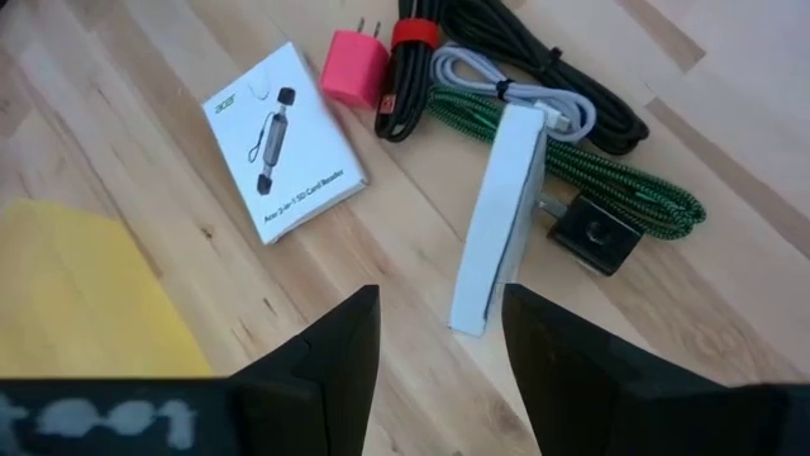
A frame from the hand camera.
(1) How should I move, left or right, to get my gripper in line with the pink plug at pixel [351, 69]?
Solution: left
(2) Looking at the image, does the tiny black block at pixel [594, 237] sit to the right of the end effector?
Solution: yes
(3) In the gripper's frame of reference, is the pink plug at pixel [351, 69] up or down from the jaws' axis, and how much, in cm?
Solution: 6.4cm up
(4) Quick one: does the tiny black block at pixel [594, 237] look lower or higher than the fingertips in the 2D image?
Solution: higher
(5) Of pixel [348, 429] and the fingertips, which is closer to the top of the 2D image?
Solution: the fingertips
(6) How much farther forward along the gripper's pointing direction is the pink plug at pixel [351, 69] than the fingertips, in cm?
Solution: 18.0cm
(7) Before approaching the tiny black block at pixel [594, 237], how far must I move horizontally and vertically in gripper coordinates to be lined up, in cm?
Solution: 8.8cm right / 2.1cm down
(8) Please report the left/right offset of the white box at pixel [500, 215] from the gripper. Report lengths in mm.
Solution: 24mm right
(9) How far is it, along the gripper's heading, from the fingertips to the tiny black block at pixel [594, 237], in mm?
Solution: 105mm
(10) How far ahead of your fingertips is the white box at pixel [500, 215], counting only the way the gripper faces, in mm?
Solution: 46mm
